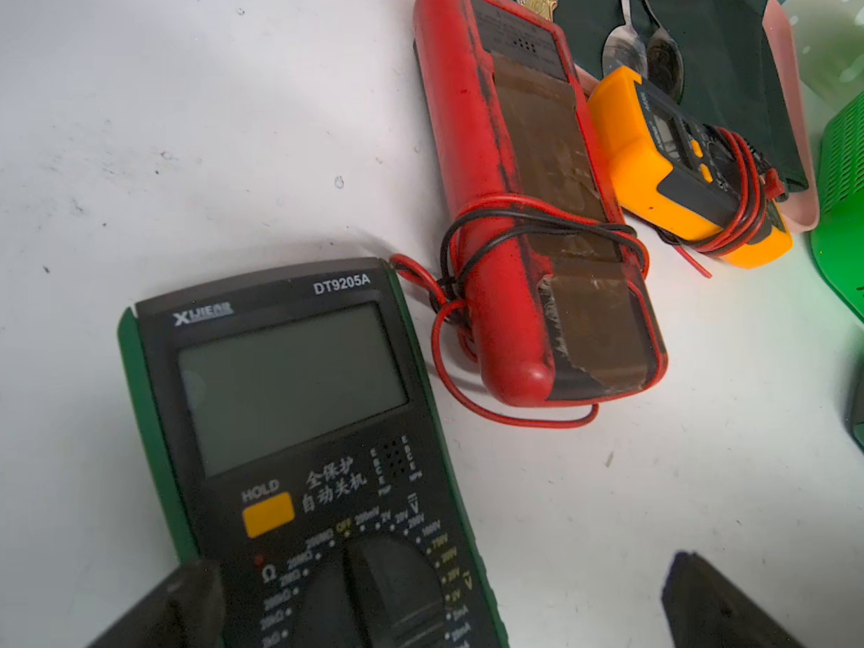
### On which side of the dark meter, right or left as the camera sees it, should a brace go so it doesn't tip when the gripper pushes it sideways? Answer in JSON.
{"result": "left"}

### If I crop a thin strip at a time from the left side, which of the dark meter or the red face-down multimeter stays in the picture longer? Answer in JSON.
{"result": "the red face-down multimeter"}

